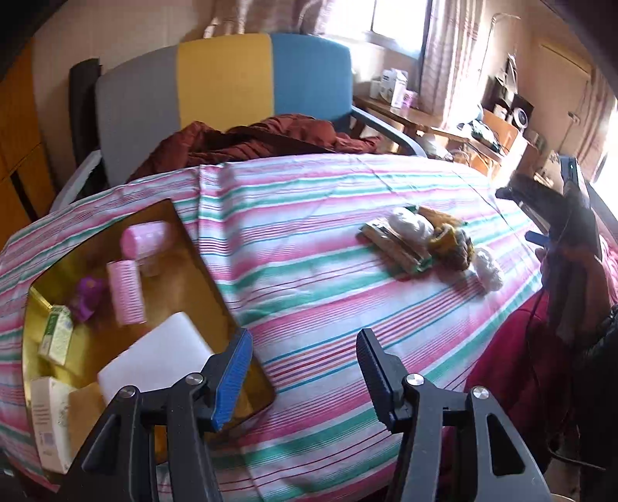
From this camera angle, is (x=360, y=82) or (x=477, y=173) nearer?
(x=477, y=173)

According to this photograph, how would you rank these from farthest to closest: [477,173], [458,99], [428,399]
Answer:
[458,99] → [477,173] → [428,399]

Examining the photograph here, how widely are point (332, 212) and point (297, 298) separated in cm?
16.8

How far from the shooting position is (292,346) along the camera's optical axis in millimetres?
216

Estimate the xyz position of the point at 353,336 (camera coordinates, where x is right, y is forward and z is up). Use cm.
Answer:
(4.9, 22.7, -6.7)

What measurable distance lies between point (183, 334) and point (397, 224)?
0.269 meters

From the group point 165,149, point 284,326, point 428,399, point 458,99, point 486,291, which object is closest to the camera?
point 428,399

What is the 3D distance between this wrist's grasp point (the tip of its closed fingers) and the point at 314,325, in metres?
0.104

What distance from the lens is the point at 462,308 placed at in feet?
0.855

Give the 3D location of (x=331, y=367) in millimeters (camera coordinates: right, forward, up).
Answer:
(25, 205, -89)

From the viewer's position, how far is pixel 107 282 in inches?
9.07

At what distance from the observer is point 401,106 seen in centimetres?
103.6

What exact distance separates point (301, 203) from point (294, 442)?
32.1cm

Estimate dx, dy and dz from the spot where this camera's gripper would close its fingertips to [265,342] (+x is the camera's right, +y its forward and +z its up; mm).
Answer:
(-37, 88, -35)

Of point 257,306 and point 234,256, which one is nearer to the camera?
point 257,306

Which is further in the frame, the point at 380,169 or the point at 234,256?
the point at 380,169

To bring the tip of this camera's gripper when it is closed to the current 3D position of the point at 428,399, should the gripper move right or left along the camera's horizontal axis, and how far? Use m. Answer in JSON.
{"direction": "right", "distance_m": 0.040}

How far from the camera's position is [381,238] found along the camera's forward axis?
309 mm

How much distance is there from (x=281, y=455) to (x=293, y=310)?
0.143 m

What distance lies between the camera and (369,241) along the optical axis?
12.76 inches

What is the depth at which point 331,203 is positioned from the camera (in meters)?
0.371

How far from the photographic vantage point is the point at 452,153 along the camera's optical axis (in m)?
1.056

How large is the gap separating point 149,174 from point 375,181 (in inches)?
20.63

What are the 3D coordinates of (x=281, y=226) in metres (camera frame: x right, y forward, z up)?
(-0.031, 0.322, 0.060)

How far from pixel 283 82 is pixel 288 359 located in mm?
995

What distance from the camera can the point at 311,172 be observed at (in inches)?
16.96

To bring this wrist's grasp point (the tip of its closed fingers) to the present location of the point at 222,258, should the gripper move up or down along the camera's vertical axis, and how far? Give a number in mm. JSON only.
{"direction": "up", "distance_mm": 49}
